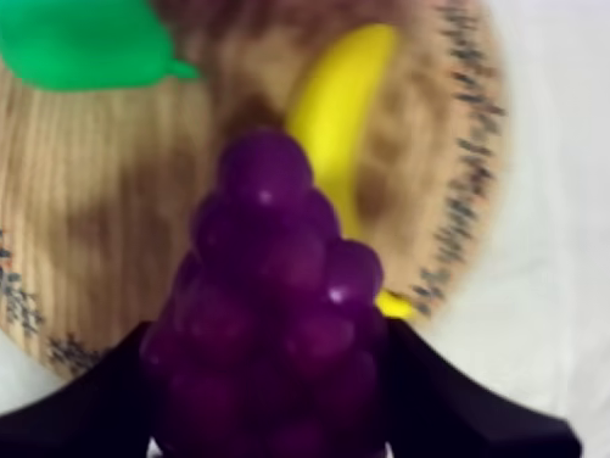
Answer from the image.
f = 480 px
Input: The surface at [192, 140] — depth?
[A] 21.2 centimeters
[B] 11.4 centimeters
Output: A
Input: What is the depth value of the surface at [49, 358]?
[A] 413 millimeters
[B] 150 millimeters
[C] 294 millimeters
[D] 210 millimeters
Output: D
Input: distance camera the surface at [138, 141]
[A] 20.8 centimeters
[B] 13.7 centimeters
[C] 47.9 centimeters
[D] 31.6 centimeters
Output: A
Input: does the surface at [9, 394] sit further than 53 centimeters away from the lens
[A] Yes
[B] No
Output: B
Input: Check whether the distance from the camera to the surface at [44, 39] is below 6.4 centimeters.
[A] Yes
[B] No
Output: B
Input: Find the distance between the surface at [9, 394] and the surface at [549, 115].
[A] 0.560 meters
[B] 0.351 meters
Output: B
